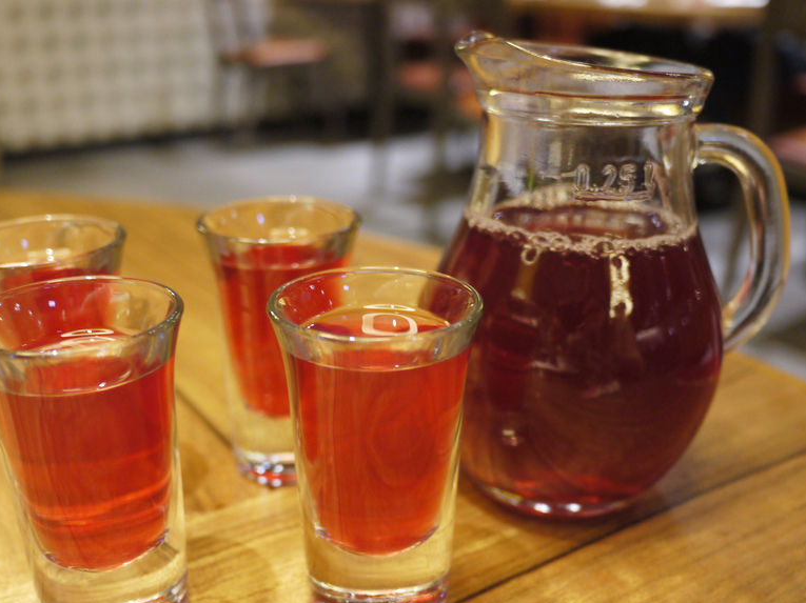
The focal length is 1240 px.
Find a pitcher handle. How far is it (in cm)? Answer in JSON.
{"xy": [758, 225], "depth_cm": 34.0}
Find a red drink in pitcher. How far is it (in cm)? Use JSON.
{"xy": [583, 352], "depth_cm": 31.8}
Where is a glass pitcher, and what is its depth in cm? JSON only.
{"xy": [596, 269], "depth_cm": 31.9}
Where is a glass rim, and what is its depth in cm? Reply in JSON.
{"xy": [66, 350], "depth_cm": 27.1}
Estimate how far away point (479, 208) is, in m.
0.342
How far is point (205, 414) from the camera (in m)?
0.407
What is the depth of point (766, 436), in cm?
39.0
